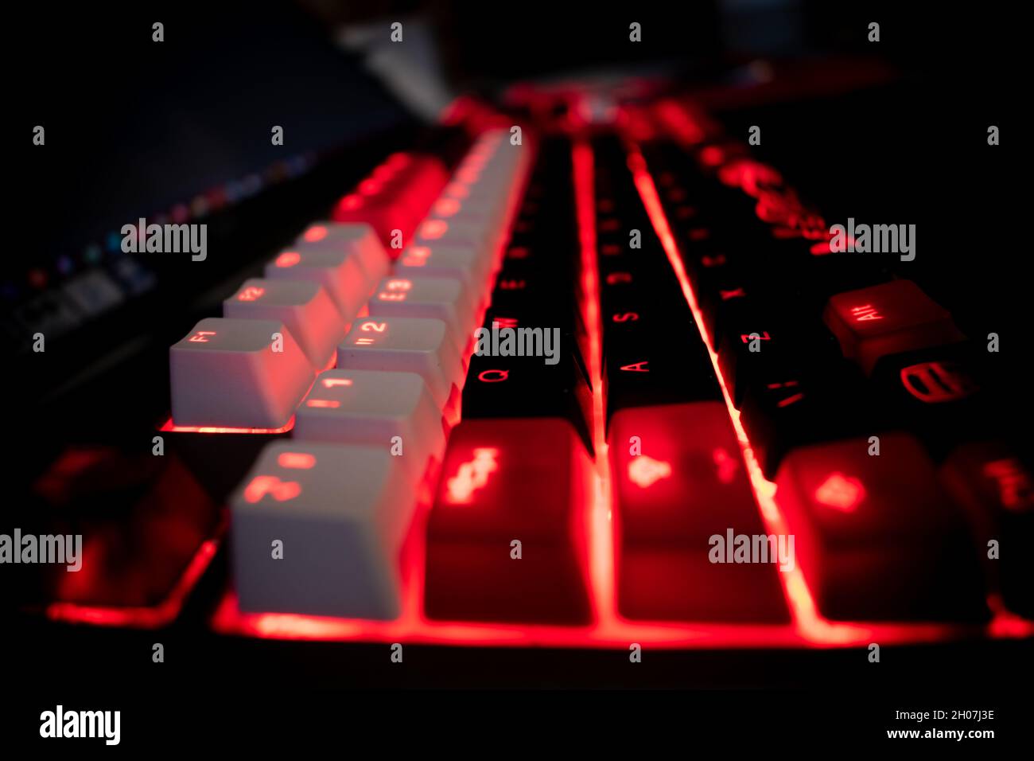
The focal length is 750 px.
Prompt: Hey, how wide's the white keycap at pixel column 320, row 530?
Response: 21 millimetres.

